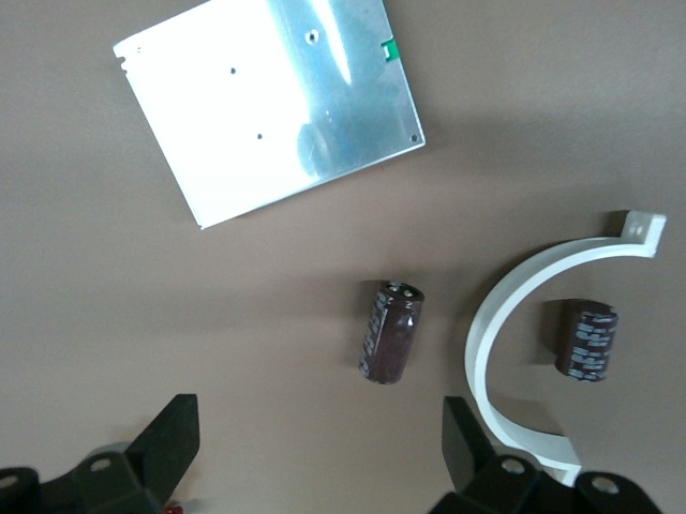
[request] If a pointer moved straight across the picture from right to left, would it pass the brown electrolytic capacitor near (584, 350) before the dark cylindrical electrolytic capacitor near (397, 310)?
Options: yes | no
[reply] yes
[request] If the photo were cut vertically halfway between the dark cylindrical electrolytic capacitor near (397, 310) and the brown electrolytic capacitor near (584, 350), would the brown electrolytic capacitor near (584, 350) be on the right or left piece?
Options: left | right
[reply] right
